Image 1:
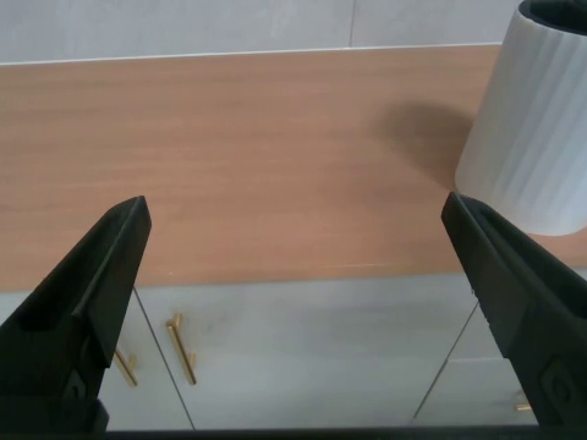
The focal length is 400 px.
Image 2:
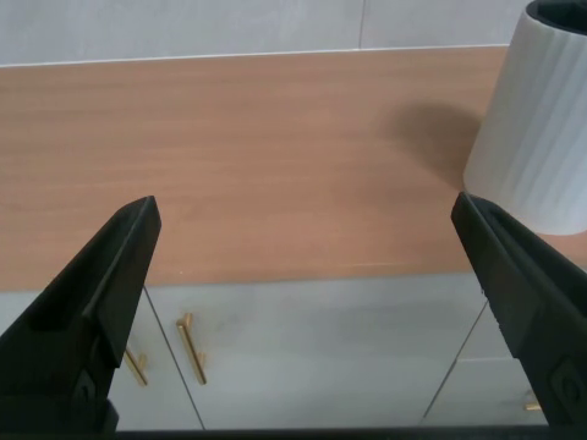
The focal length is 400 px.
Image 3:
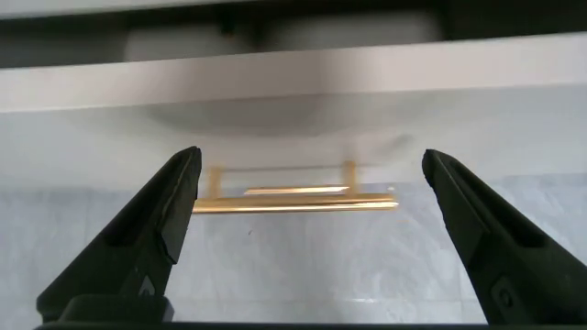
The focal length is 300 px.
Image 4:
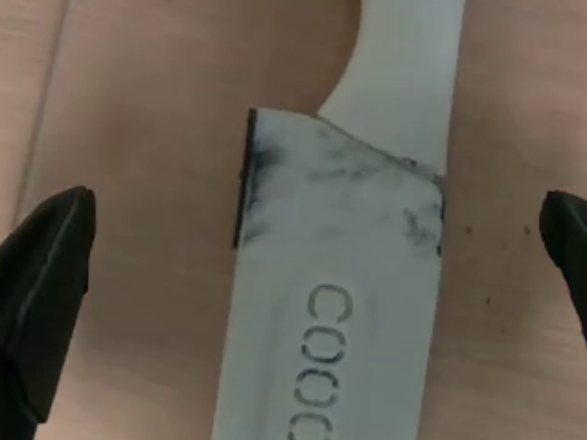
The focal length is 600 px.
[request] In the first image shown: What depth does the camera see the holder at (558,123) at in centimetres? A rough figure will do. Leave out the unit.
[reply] 37
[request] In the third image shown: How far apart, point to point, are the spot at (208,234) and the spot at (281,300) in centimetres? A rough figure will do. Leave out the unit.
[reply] 21
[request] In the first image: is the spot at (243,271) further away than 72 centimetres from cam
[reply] No.
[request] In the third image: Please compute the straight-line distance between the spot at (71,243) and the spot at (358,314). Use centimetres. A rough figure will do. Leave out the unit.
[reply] 67
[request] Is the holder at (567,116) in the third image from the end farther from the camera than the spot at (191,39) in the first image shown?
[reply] No.
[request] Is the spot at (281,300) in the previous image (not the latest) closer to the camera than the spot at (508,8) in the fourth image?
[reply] No.
